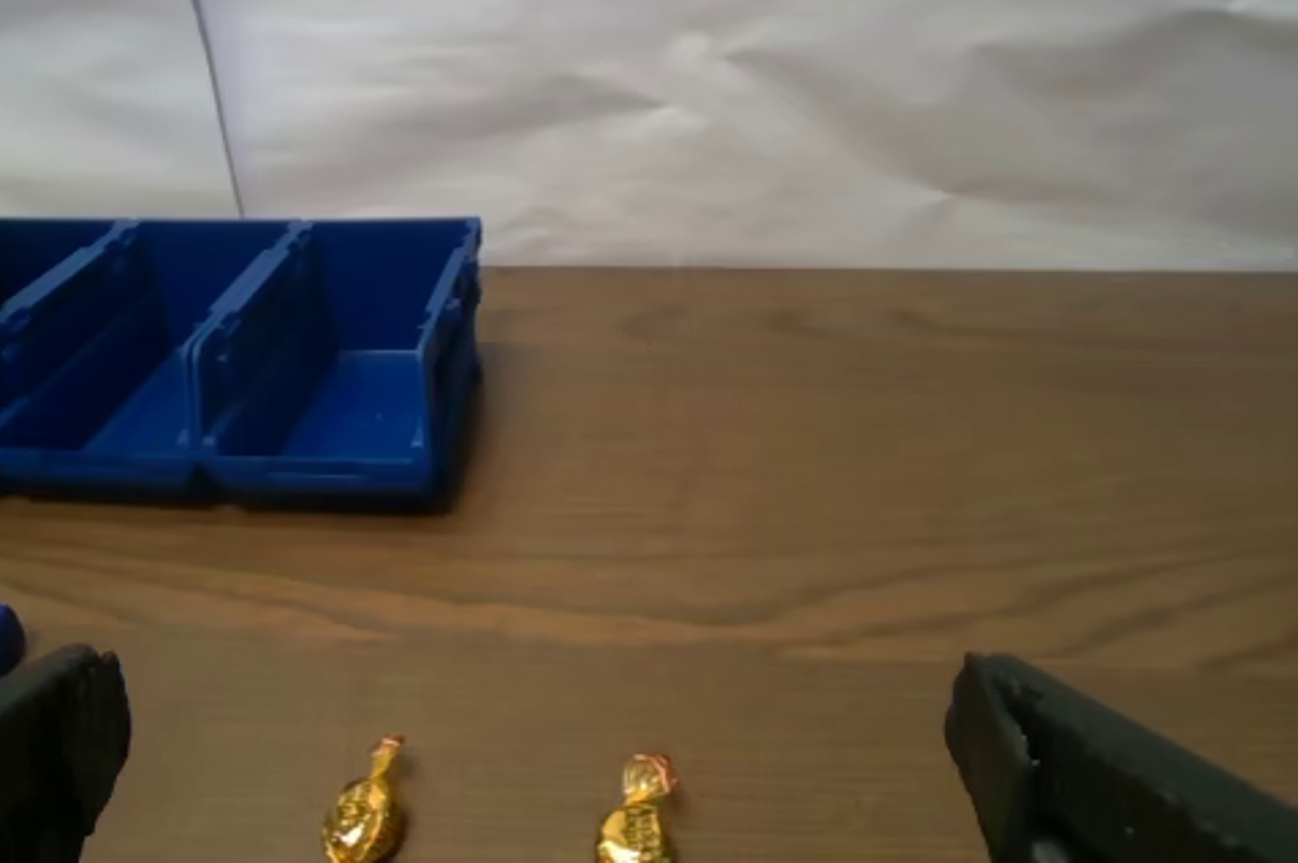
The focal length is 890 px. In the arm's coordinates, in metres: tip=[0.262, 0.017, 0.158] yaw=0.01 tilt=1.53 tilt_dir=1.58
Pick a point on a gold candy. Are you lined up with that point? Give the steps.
Gold candy: pixel (362, 826)
Where the gripper would land if it went straight down: below the image
Error right in the image ≈ -0.061 m
Error up in the image ≈ 0.084 m
Image right, in the arm's axes = (cos(yaw), sin(yaw)) = (cos(0.01), sin(0.01)) = (1.000, 0.010)
Image up, in the arm's axes = (-sin(yaw), cos(yaw)) = (-0.010, 1.000)
Move = error right · image right + error up · image up = -0.061 · (1.000, 0.010) + 0.084 · (-0.010, 1.000) = (-0.062, 0.083) m
Target = tip + move = (0.262, 0.017) + (-0.062, 0.083) = (0.200, 0.100) m
Distance to move = √((-0.062)² + 0.083²) = 0.104 m
Lined up (within 0.02 m)? 0.104 ≥ 0.02, so no
